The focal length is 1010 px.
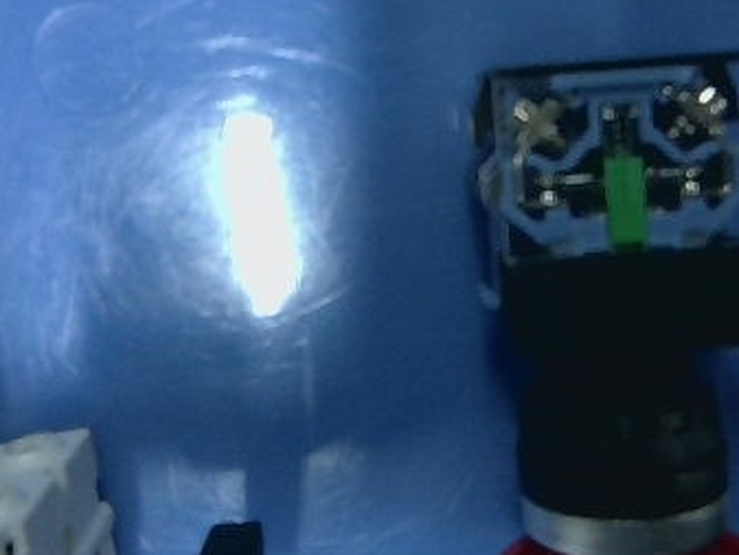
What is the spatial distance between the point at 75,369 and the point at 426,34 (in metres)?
0.073

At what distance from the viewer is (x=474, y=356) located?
0.157 meters

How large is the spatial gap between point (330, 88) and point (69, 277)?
0.158 ft

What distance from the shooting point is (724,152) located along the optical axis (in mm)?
136

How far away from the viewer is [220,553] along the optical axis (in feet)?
0.473

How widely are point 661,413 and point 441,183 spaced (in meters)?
0.046

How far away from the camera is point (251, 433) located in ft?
0.527

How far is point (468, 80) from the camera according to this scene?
147 millimetres

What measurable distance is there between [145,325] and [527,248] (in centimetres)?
6.0

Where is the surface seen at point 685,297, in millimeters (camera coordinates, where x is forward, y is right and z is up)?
(133, 42, -3)

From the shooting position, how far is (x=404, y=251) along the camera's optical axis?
0.154 m

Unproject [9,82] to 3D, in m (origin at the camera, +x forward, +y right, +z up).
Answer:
(0.148, -0.052, 0.028)

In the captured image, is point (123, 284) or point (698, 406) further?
point (123, 284)

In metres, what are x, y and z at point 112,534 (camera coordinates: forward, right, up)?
(0.164, -0.040, -0.039)

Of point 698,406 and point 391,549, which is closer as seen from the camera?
point 698,406

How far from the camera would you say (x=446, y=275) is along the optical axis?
0.506 feet

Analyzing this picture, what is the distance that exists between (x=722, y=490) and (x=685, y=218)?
0.119 feet

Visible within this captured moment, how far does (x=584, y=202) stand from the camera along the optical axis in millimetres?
133

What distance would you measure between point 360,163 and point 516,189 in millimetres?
27

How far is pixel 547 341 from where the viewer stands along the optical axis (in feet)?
0.441

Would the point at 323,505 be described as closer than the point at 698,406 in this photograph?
No
